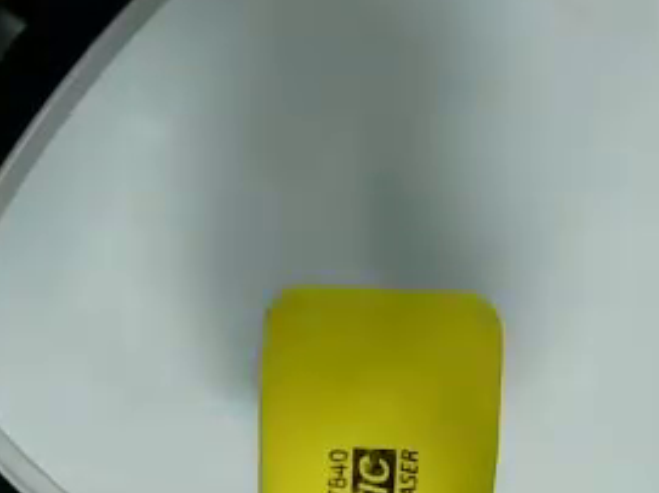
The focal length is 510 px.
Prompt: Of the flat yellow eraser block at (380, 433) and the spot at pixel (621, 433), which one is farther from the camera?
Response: spot at pixel (621, 433)

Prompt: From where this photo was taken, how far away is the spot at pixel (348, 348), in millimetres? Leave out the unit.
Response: 95

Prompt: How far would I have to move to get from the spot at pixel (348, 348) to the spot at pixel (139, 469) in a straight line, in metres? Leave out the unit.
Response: 0.13

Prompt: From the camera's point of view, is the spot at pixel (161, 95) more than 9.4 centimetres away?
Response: Yes

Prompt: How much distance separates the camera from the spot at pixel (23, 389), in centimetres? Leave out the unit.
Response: 18

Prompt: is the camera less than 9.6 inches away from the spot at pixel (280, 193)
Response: Yes

